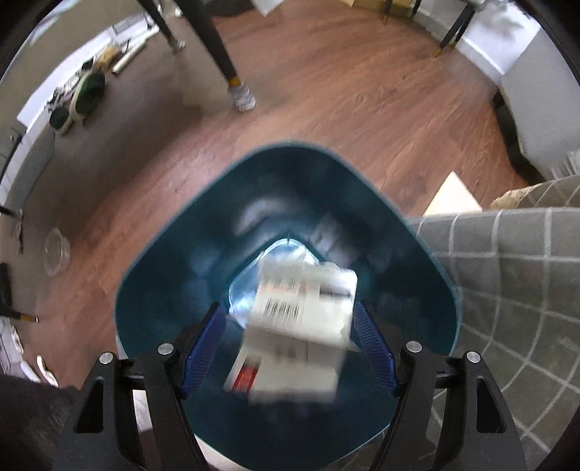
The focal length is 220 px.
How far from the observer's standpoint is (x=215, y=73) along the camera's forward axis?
1.648 ft

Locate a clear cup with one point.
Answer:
[56,250]

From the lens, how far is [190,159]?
1.484 feet

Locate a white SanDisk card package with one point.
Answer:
(301,326)

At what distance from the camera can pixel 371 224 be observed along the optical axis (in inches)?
7.00

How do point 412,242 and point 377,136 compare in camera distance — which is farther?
point 377,136

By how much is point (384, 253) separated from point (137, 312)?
0.739 feet

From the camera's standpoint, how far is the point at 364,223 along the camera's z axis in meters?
0.189

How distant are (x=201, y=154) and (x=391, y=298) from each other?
47.3 cm

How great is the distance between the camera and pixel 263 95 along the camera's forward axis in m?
0.484

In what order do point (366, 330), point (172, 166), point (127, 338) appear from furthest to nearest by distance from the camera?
point (172, 166) > point (127, 338) > point (366, 330)

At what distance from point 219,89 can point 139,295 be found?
0.587 metres

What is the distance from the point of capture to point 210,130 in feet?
1.525

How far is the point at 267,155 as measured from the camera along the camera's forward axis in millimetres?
152

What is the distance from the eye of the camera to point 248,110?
1.560 feet

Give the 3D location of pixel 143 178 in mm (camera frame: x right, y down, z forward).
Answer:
(-359, -161, 445)

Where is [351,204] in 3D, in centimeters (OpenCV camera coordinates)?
(5.2, -3.3, 18.1)

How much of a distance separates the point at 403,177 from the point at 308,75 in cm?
39.3

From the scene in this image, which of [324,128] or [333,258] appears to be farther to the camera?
[324,128]
